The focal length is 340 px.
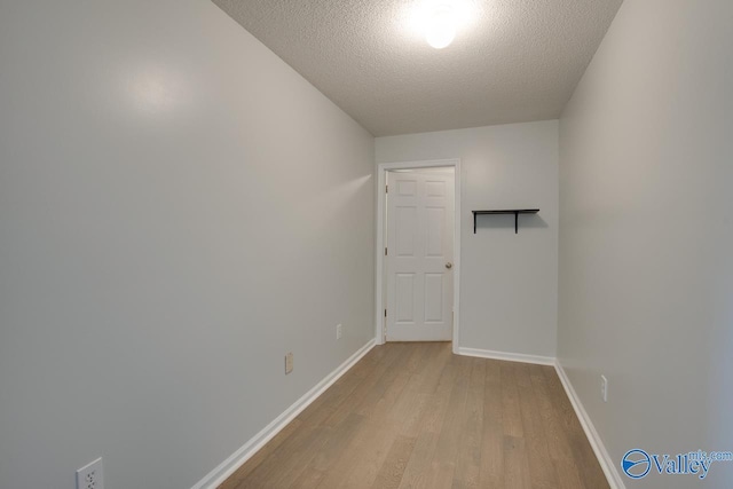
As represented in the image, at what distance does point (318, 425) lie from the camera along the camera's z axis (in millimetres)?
2158

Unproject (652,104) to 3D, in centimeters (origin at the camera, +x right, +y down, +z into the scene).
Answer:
(110, -54, 130)

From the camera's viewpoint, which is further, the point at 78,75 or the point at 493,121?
the point at 493,121

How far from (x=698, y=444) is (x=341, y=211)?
8.17 ft

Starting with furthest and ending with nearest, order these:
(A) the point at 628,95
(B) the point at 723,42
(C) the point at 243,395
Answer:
(C) the point at 243,395 → (A) the point at 628,95 → (B) the point at 723,42

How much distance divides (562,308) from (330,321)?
1996 mm

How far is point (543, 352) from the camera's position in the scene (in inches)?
128

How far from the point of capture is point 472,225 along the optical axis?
3.46 m

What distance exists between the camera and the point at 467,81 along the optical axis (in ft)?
7.97

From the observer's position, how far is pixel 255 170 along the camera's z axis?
192 cm

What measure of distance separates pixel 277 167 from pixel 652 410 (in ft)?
7.03

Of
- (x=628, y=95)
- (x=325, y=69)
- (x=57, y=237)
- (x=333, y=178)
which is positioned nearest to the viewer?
(x=57, y=237)

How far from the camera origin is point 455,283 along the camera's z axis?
11.6ft

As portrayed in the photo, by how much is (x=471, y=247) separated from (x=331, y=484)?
2479 mm

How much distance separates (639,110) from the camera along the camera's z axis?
1.41m

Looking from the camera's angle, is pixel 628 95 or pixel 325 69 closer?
pixel 628 95

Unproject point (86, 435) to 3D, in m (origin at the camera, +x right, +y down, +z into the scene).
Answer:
(-0.94, 0.64, 1.13)

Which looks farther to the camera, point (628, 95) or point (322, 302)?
point (322, 302)

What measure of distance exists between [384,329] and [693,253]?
10.1 feet

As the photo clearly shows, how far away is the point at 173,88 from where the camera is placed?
56.0 inches

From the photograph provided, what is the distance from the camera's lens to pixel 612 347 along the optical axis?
1.72 m

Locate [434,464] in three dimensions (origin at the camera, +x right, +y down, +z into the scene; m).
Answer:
(0.36, 1.16, 1.79)

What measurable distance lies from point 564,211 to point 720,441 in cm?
230
